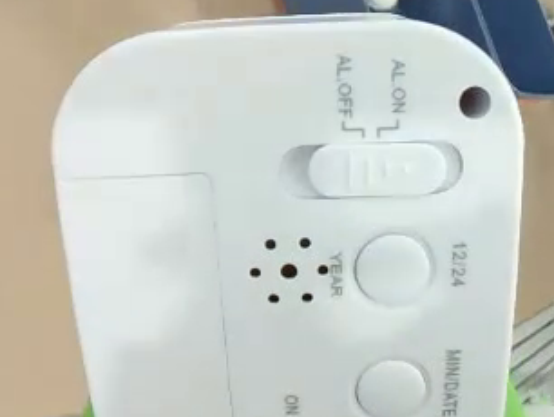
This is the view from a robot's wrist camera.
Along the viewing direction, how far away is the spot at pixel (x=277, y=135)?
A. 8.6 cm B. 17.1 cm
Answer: A
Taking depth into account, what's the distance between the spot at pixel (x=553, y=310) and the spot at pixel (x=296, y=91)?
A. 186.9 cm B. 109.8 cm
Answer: B
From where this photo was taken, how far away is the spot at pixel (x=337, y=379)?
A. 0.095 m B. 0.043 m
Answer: A
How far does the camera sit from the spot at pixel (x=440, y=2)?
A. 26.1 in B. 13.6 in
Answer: A
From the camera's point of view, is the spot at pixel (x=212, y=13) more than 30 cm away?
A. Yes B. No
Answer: A
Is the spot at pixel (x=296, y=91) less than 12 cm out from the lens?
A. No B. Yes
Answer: B
